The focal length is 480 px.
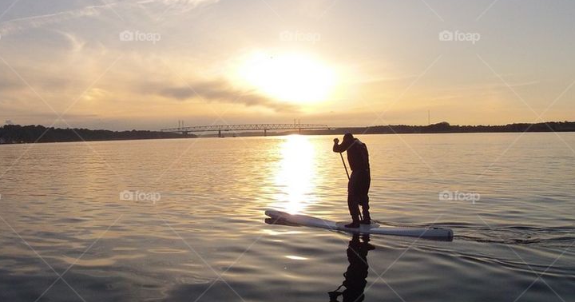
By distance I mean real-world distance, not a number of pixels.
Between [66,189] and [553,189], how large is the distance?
27.7 metres

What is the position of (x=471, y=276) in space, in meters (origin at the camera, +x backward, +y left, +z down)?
(-10.19, -3.93, 2.69)

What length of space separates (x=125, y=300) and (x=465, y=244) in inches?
362

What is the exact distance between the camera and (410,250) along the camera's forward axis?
505 inches

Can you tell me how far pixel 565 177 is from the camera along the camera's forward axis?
106 feet

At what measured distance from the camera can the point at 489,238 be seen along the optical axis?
1409 cm

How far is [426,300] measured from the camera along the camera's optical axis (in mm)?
8738

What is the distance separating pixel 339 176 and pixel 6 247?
28.9m

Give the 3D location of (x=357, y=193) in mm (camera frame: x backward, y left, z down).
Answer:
(-16103, -2350, 1442)

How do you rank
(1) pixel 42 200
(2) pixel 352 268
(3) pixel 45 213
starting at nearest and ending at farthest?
(2) pixel 352 268
(3) pixel 45 213
(1) pixel 42 200

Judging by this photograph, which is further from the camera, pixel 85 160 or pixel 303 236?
pixel 85 160

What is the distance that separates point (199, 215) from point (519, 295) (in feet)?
42.3

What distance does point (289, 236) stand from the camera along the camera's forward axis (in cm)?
1497

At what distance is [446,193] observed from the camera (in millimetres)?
25397

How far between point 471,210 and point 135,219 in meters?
13.5

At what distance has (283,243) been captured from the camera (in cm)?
1387

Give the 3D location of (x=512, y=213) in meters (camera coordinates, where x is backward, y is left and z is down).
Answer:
(-18.65, -8.74, 2.44)

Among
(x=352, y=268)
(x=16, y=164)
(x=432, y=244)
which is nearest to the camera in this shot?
(x=352, y=268)

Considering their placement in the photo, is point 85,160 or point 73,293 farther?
point 85,160

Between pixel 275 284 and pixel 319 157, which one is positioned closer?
pixel 275 284

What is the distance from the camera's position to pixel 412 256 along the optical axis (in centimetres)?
1213

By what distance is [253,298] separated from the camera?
8935mm

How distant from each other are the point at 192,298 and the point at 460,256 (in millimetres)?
6798
